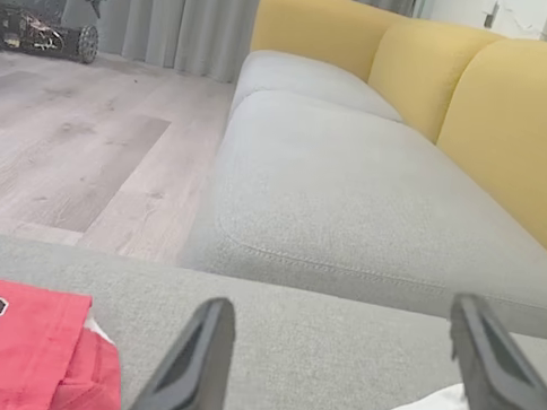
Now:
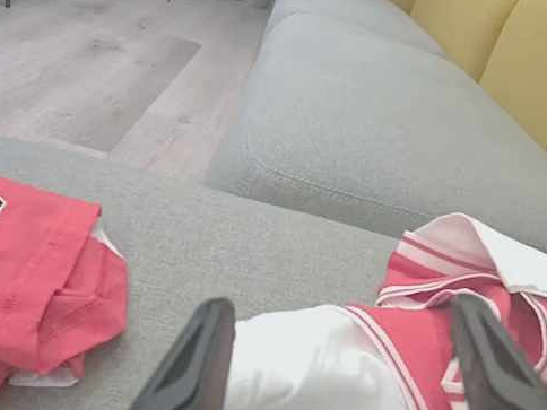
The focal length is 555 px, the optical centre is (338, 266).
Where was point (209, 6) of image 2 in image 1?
[176, 83]
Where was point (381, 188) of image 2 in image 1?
[348, 255]
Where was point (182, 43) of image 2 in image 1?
[151, 121]
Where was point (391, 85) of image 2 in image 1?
[352, 155]
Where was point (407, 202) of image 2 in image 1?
[373, 266]
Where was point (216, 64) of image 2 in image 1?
[185, 140]
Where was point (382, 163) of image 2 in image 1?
[348, 231]
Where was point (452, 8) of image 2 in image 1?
[406, 75]
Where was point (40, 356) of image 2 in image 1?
out of view
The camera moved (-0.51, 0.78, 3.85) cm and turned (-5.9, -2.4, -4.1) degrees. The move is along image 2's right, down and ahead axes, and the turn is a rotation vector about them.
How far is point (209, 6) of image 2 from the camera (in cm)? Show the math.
Same point in image 1: (176, 83)
Lens distortion: small
Corrected for the turn = (176, 83) rotated by (5.9, 2.4, 4.1) degrees = (211, 9)
Parallax in y = 9 − 6 = 3 px, too small to triangulate
Depth by eye ≈ 295.2 cm
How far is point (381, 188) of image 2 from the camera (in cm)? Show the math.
Same point in image 1: (348, 255)
Lens distortion: small
Corrected for the turn = (348, 255) rotated by (5.9, 2.4, 4.1) degrees = (374, 199)
Parallax in y = 199 − 188 = 11 px
Pixels from centre = 199 − 266 = -67 px
Depth = (focal length × move down − pixels from centre × move ahead) ÷ parallax = (555 × 0.78 − (-67) × 3.85) ÷ 11 = (432.9 − (-257.95)) ÷ 11 = 690.85 ÷ 11 = 62.8 cm
